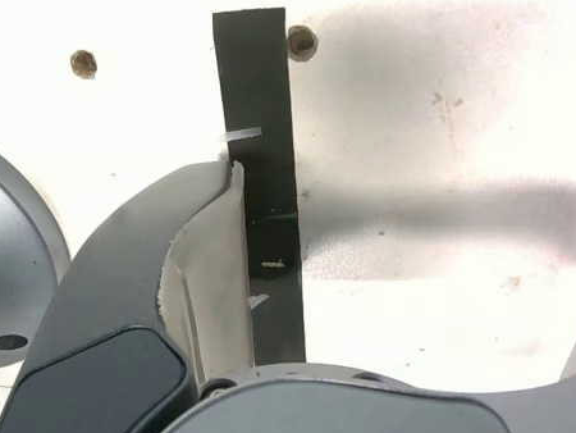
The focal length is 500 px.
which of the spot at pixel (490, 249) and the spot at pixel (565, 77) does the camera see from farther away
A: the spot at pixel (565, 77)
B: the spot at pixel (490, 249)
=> B
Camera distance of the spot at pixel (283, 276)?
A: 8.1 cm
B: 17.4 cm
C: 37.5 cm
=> B
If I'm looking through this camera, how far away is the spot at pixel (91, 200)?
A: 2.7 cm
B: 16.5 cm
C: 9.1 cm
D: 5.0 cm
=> B
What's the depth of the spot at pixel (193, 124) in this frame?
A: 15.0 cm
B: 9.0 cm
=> A
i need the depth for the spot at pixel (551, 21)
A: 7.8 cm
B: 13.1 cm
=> B
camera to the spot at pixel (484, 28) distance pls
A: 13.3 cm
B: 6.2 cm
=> A
